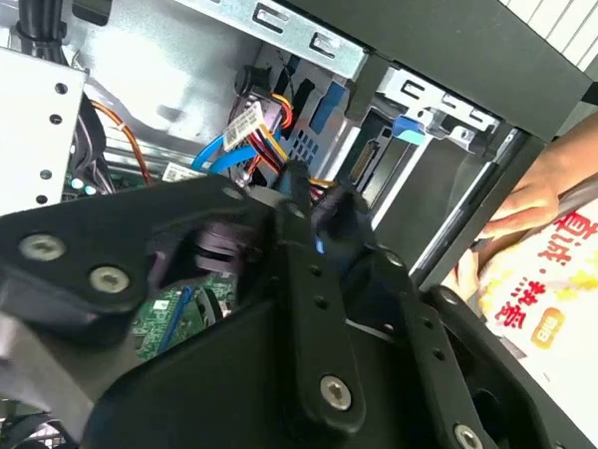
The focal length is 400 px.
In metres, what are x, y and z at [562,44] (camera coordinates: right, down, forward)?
(0.283, -0.193, 0.422)

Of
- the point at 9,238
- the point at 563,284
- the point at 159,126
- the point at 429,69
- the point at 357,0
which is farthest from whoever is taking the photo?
the point at 563,284

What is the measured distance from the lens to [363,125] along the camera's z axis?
0.194 meters

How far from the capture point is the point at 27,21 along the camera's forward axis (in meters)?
0.121

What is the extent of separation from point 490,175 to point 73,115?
0.201m

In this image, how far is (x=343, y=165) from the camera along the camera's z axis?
0.661 feet

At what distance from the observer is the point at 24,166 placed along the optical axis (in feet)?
0.409

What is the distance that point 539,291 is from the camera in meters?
0.680

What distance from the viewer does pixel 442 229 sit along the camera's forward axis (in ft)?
0.763

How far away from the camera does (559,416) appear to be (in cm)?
8.6

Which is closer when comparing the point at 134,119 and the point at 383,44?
the point at 383,44

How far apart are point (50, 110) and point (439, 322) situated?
0.417ft

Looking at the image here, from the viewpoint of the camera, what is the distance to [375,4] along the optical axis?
130mm

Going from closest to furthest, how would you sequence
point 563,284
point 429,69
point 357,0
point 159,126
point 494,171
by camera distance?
point 357,0 → point 429,69 → point 494,171 → point 159,126 → point 563,284

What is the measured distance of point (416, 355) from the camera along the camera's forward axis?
3.19 inches

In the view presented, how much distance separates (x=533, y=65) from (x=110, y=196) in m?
0.184

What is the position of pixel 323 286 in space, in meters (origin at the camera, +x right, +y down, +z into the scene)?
(0.005, 0.014, 0.087)

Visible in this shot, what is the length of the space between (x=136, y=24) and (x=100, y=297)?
247 millimetres

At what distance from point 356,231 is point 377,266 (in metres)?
0.021

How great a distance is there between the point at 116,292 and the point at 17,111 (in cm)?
8.6

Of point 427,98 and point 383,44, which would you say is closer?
point 383,44

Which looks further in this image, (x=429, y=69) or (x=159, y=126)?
(x=159, y=126)

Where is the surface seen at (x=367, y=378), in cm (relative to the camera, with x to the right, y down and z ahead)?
(1.3, 3.0, 7.8)
